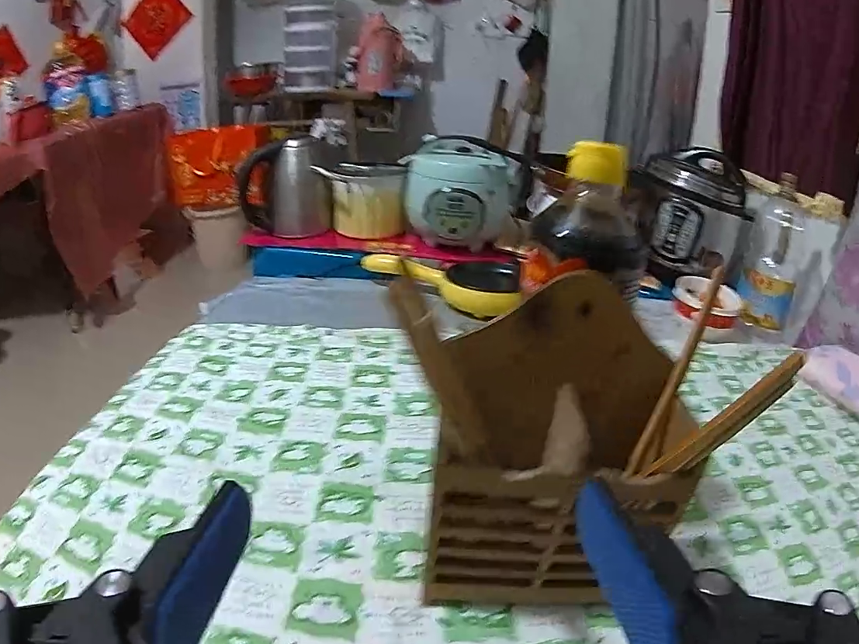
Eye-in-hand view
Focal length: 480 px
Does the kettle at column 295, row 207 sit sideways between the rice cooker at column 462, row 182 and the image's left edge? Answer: yes
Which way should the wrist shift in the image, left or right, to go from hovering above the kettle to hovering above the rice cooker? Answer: right
